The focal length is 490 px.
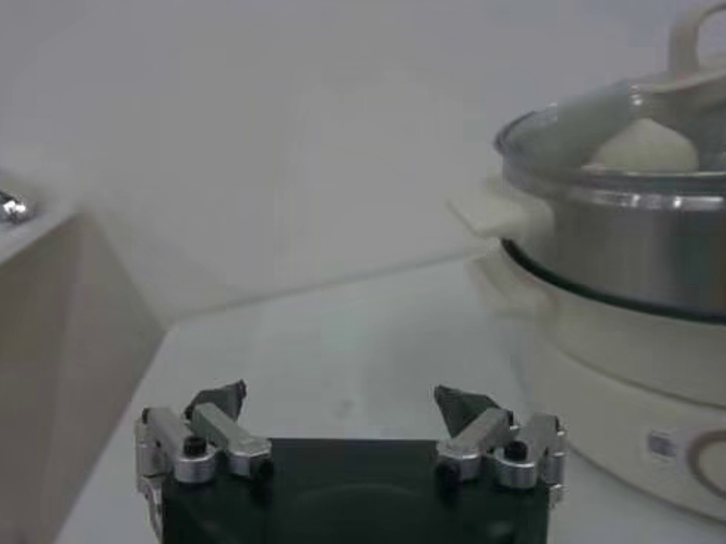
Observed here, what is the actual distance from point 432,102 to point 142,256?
443mm

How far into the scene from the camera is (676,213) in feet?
0.765

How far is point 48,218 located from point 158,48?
0.251m

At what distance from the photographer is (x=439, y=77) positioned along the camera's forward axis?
59.8cm

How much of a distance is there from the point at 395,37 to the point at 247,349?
411 millimetres

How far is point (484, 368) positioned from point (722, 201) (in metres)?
0.283

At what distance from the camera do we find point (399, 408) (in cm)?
44.4

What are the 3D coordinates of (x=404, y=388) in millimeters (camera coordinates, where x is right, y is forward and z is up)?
(38, 469, -111)

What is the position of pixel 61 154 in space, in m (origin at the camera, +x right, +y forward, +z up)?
(-0.394, 0.602, 0.154)

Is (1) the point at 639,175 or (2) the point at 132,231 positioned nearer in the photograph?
(1) the point at 639,175

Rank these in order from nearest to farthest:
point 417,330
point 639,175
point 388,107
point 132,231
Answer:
point 639,175 < point 417,330 < point 388,107 < point 132,231

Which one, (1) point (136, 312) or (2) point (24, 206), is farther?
(1) point (136, 312)

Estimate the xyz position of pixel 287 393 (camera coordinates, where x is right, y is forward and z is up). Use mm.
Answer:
(-78, 490, -124)

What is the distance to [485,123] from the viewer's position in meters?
0.624

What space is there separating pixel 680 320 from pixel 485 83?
0.437 metres

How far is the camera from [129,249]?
661 millimetres

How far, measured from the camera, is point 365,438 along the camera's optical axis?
0.423m

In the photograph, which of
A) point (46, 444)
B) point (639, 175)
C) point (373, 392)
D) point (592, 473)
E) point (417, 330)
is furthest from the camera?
point (46, 444)

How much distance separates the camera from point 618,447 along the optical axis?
0.322m

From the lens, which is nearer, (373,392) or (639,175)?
(639,175)

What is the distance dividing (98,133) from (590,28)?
24.08 inches

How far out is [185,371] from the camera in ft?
1.863

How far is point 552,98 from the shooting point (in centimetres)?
61.4
